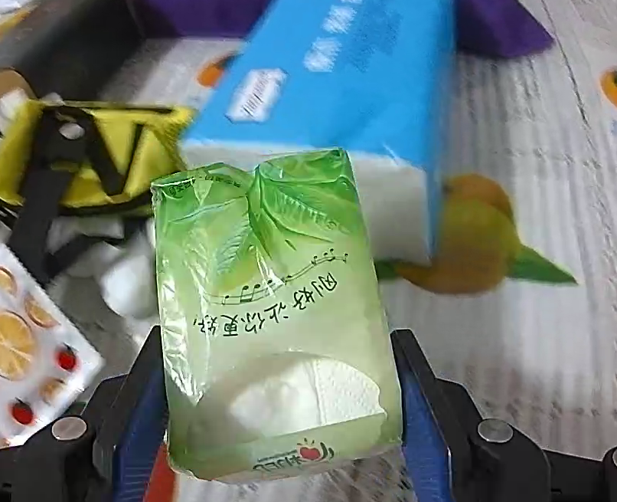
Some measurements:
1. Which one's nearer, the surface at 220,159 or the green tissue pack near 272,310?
green tissue pack near 272,310
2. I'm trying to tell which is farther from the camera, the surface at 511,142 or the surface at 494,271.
surface at 511,142
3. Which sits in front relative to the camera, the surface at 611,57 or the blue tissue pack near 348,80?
blue tissue pack near 348,80
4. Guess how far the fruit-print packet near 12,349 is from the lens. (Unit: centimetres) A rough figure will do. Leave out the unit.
15
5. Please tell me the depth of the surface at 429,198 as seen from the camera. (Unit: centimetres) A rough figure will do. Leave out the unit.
15
